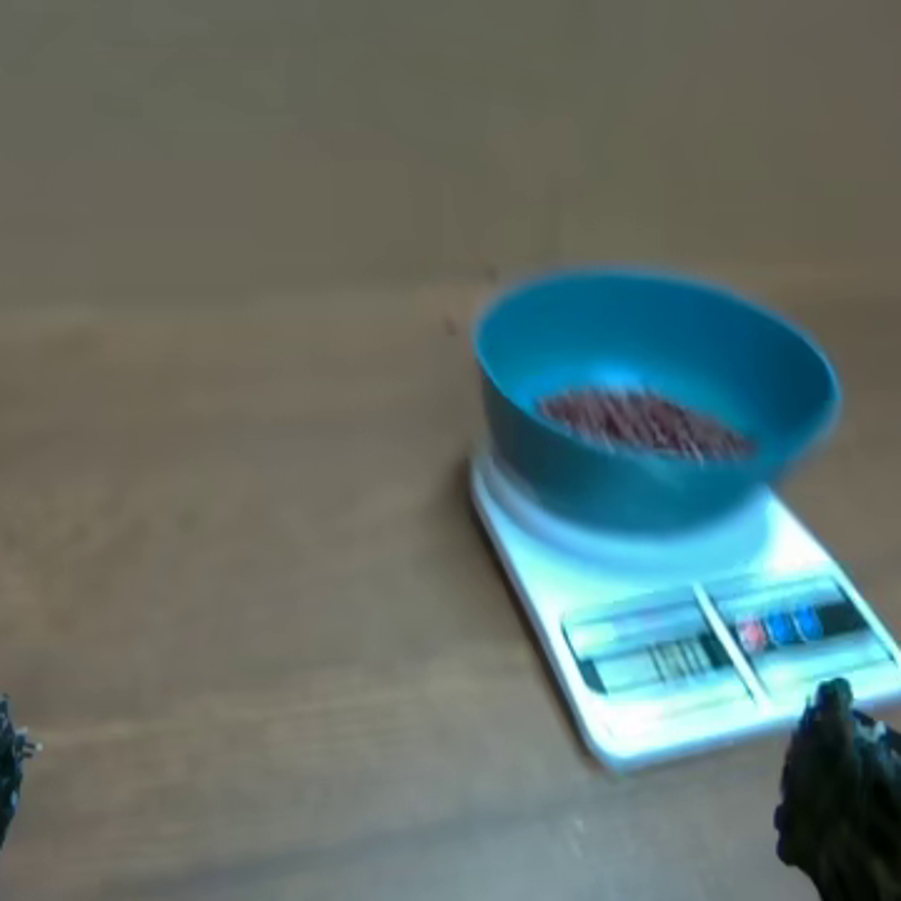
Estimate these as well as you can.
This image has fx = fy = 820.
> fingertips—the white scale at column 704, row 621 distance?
29.9 cm
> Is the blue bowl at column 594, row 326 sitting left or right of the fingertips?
right
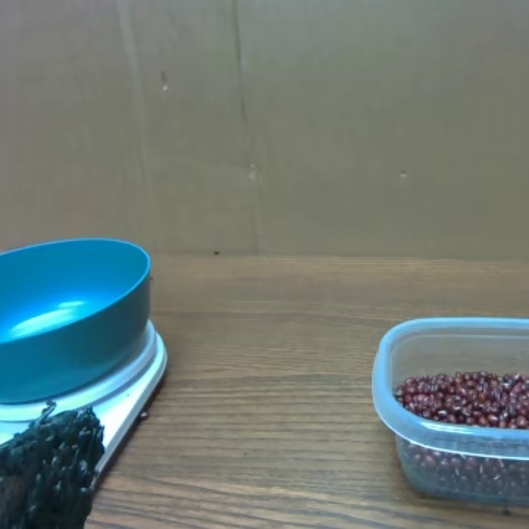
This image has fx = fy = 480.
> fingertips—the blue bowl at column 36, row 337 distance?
27.2 cm
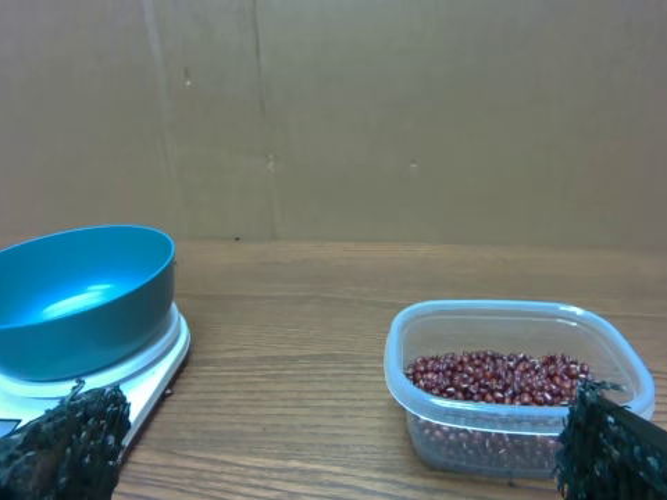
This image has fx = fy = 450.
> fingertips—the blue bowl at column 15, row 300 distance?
41.4 cm
